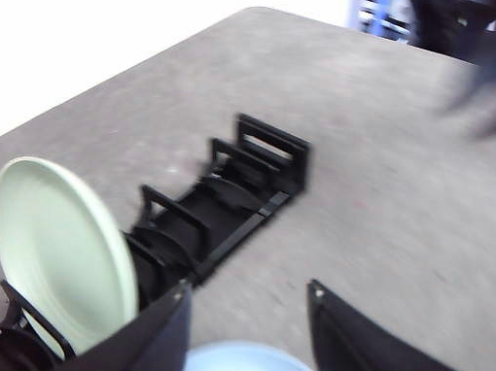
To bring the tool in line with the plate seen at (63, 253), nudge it left.
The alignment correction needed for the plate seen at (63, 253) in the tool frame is 17.6 cm left and 11.7 cm down.
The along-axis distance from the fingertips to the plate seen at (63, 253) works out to 26.3 cm.
